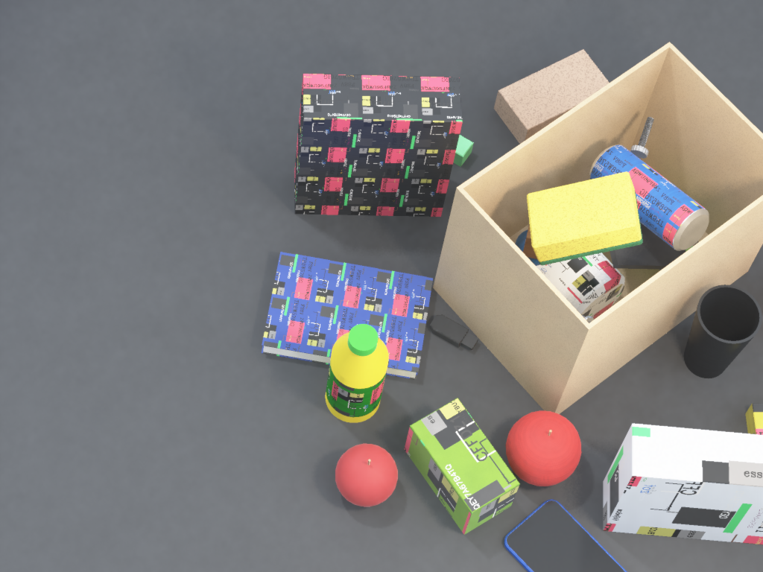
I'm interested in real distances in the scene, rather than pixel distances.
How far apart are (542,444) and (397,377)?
189mm

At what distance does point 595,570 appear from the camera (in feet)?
6.58

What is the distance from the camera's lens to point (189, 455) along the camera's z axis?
2.04m

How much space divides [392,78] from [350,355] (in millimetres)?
299

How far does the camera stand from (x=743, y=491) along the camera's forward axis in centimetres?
191.7

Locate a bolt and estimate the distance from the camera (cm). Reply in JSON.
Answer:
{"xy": [644, 136], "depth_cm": 210.2}

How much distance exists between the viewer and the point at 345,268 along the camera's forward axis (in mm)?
2130

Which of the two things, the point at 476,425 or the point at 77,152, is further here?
the point at 77,152

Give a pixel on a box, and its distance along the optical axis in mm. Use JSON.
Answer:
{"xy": [548, 94], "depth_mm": 2235}

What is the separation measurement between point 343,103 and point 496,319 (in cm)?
28.1

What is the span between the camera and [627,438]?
6.381ft

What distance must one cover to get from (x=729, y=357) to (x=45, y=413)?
28.69 inches

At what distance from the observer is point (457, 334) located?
6.931 feet

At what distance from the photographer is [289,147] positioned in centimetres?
221.9

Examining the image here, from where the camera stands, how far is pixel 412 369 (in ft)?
6.83

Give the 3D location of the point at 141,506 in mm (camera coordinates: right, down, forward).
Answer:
(-248, 228, 2004)

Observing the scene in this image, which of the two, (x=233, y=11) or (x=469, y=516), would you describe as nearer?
(x=469, y=516)

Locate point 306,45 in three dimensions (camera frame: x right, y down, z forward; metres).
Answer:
(-0.088, -0.284, 2.286)
